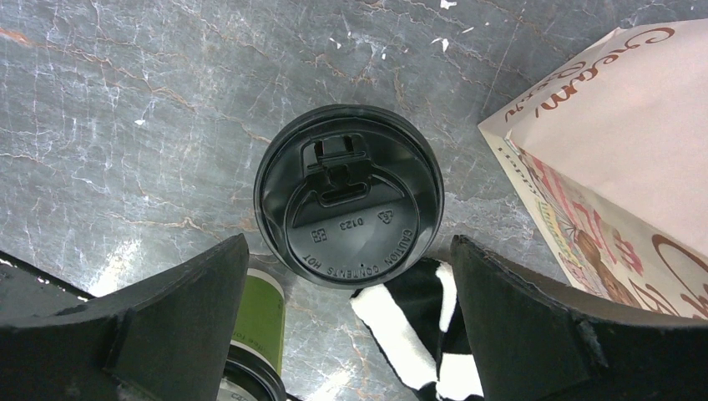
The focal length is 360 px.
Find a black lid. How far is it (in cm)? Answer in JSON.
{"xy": [350, 194], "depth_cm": 15.4}
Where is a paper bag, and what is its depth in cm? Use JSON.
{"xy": [598, 138], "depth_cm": 16.1}
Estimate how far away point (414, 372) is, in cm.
31.7
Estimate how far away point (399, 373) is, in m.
0.316
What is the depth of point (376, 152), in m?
0.147
